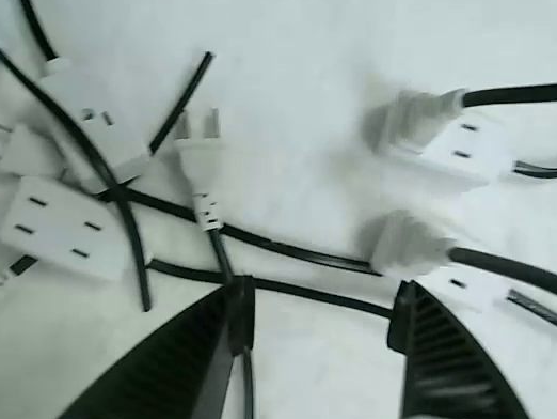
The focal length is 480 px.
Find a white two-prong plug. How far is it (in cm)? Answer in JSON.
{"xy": [200, 151], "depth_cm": 20.0}
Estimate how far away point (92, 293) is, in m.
0.207
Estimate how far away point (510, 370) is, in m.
0.213
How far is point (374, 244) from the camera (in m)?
0.212
